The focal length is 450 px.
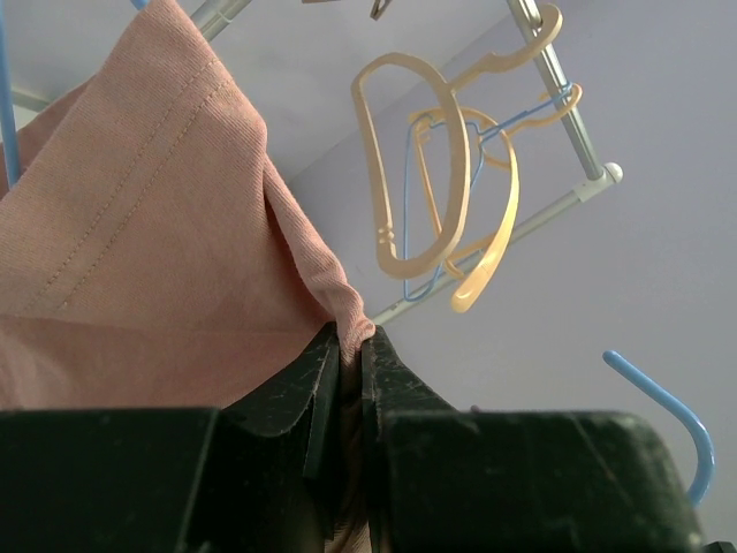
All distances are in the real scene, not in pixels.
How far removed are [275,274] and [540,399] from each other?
2.294ft

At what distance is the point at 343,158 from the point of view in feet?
3.087

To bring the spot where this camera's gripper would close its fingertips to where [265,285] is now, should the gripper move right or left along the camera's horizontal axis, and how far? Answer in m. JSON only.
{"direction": "left", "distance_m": 0.025}

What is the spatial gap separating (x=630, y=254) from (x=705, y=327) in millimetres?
140

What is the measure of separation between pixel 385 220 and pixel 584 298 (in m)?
0.438

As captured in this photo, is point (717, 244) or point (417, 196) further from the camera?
point (417, 196)

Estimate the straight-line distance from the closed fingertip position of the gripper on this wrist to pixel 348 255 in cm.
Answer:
78.1

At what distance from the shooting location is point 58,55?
20.70 inches

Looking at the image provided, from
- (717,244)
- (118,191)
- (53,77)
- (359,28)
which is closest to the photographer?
(118,191)

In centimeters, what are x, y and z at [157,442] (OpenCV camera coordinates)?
(-1.5, 1.1, 3.2)

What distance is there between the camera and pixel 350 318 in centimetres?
12.0

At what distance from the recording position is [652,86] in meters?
0.667

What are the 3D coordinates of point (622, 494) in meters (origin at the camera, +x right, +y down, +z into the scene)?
(0.017, 0.014, 0.030)

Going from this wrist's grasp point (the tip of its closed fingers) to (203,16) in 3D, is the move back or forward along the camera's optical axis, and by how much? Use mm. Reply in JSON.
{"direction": "forward", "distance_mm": 203}

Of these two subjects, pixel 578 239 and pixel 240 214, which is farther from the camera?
pixel 578 239

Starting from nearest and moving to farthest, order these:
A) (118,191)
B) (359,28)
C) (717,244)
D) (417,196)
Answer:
(118,191)
(717,244)
(359,28)
(417,196)

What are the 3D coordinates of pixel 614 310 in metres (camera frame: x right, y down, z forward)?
(0.368, 0.042, 0.679)

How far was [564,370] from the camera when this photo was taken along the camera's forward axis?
0.714 meters

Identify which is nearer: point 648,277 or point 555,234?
point 648,277

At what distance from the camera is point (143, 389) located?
5.63 inches

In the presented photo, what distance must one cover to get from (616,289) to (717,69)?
335mm

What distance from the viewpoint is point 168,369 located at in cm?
13.8

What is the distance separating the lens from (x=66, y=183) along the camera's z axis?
11.7 centimetres

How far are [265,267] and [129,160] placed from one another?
0.147ft

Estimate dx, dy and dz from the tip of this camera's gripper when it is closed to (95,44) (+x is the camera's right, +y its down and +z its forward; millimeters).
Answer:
(-326, -302, 384)

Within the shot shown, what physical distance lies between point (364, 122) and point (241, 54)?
25.2 centimetres

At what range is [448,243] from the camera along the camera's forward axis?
361mm
